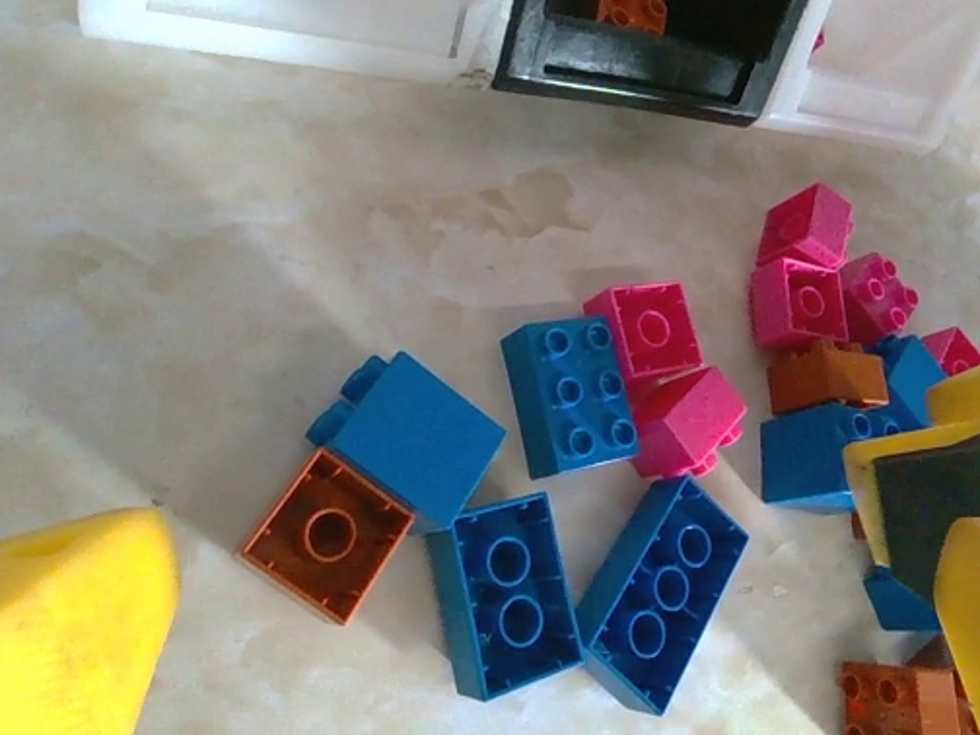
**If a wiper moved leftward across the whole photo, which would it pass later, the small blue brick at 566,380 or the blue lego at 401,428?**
The blue lego

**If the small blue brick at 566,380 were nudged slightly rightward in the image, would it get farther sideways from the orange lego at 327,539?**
Yes

